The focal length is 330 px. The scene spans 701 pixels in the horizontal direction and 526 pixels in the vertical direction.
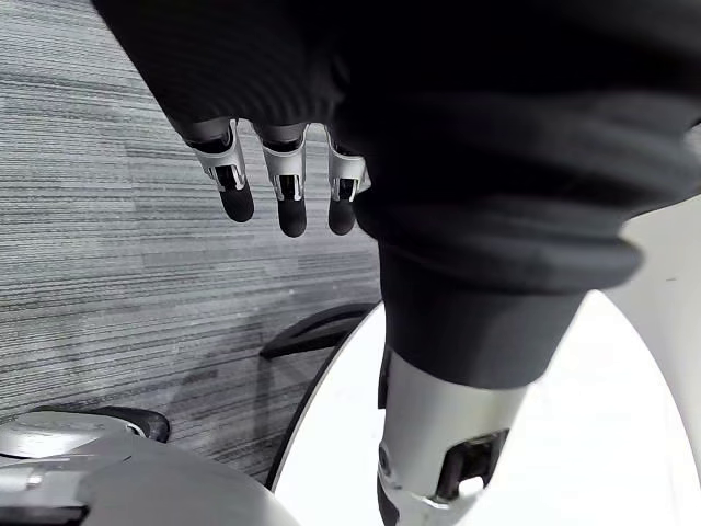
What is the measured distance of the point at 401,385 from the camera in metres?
0.071

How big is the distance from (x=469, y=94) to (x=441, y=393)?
0.051 meters

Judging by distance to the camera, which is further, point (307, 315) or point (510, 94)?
point (307, 315)

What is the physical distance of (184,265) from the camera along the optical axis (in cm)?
55.0

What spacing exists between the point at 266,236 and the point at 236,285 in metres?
0.110

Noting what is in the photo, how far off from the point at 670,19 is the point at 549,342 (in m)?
0.046

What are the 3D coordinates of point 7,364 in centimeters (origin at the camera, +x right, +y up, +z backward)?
(-46.8, -11.9, -43.3)

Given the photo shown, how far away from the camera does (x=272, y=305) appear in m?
0.603

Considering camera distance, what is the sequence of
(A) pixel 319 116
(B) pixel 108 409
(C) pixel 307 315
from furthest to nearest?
(C) pixel 307 315 → (B) pixel 108 409 → (A) pixel 319 116

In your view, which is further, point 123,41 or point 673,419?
point 673,419

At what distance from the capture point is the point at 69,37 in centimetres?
53.8

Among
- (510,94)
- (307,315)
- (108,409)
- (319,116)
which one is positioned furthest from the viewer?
(307,315)

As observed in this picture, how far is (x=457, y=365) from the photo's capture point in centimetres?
5.9

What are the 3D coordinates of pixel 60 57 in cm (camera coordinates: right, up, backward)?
(-48.4, 35.2, -52.7)

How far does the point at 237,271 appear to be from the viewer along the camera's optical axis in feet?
1.925

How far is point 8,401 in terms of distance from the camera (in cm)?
42.7

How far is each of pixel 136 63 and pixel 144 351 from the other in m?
0.541

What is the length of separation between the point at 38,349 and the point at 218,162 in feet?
1.671

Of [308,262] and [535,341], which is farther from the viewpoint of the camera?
[308,262]

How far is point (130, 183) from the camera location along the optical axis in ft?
1.766

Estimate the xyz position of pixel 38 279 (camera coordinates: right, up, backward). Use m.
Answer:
(-0.453, -0.007, -0.465)

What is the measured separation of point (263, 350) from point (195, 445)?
169 mm

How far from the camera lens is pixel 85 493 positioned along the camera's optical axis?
12.7 centimetres
